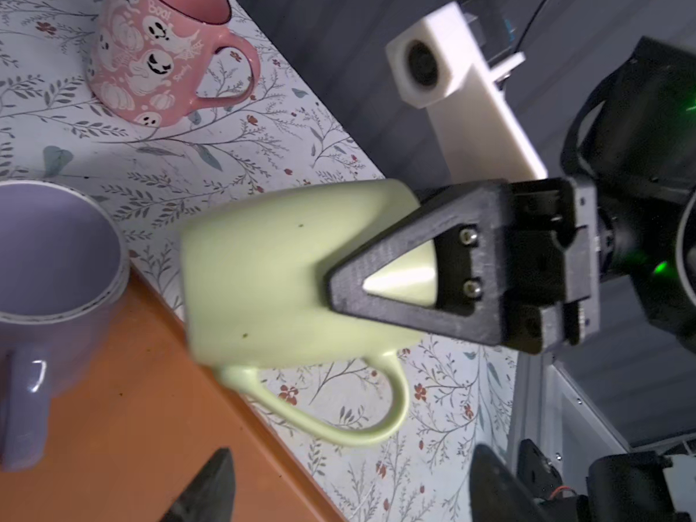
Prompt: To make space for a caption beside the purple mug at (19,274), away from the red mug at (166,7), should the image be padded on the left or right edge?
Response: left

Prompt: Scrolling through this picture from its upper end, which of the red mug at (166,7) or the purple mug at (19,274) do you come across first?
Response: the red mug

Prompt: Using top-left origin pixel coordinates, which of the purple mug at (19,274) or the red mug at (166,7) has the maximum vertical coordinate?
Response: the purple mug

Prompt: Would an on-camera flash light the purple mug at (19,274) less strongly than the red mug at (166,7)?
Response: no

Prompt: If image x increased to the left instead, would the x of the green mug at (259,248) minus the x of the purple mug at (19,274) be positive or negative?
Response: negative

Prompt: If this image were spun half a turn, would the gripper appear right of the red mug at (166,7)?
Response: no

